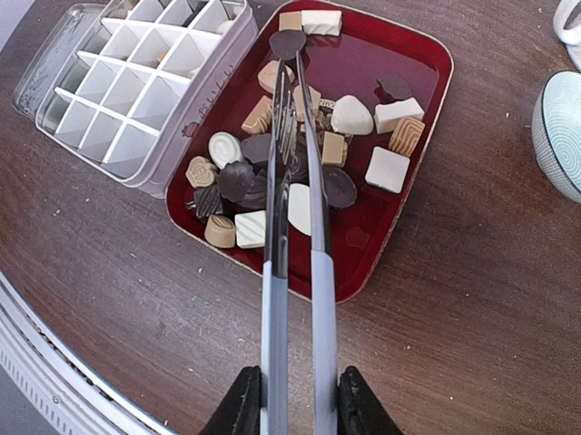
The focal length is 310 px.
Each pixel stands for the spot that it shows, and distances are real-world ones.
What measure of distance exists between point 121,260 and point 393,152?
250mm

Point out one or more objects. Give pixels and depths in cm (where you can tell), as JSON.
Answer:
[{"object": "white divided box", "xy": [136, 100]}, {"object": "dark red tray", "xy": [363, 240], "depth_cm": 22.1}]

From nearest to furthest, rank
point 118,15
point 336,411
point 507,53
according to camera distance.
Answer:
point 336,411, point 507,53, point 118,15

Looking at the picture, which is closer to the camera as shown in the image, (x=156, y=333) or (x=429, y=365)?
(x=429, y=365)

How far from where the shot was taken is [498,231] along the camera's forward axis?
208mm

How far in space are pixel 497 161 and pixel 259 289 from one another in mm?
221

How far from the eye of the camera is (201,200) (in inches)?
8.89

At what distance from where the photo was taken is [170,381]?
0.227 meters

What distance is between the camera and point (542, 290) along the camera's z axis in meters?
0.194

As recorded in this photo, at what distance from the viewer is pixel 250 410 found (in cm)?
7.0

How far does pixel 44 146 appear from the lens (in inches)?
11.42

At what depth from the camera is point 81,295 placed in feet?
0.825

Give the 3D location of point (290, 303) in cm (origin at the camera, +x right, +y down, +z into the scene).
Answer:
(-0.3, 6.6, 22.4)

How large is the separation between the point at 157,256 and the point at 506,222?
0.291 m

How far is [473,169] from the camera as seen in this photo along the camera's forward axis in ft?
0.716

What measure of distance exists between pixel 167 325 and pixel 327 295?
0.656ft

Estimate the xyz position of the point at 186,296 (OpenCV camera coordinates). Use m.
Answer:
(-0.089, 0.067, 0.236)

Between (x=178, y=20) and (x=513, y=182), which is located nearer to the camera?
(x=513, y=182)
